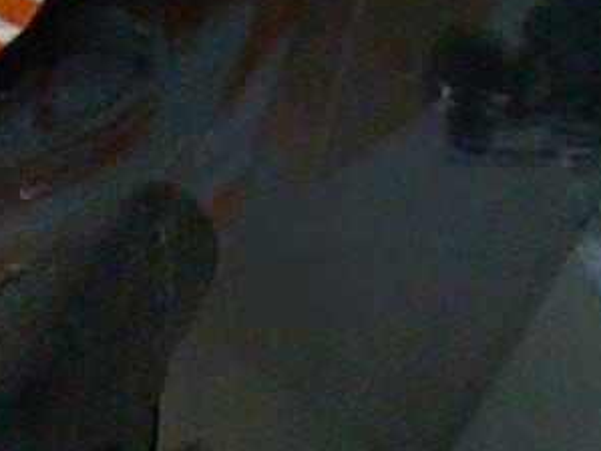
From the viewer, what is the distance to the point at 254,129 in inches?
9.72

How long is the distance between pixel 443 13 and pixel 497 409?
13.5 cm

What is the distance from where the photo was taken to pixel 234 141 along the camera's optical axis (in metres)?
0.245

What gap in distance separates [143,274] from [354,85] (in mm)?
185

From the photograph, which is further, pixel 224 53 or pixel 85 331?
pixel 224 53

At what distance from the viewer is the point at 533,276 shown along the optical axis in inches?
9.44

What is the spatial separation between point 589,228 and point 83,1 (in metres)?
0.175

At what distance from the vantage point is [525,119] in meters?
0.262

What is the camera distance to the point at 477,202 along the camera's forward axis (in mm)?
247

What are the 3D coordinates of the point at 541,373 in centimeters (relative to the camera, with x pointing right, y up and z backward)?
(6.9, -4.2, -22.9)

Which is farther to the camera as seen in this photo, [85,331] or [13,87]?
[13,87]

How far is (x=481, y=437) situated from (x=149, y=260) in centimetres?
15.9

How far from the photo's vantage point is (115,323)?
0.252ft

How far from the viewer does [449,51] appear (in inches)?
10.57

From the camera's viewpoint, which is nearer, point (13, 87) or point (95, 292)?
point (95, 292)

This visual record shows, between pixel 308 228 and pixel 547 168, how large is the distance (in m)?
0.083

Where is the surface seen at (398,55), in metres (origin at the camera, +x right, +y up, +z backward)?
(0.033, 0.057, -0.265)

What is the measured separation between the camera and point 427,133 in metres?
0.254

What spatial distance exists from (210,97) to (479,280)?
0.099 m

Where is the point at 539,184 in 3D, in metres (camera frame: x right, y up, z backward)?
(0.077, 0.013, -0.253)

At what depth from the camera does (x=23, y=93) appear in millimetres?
241
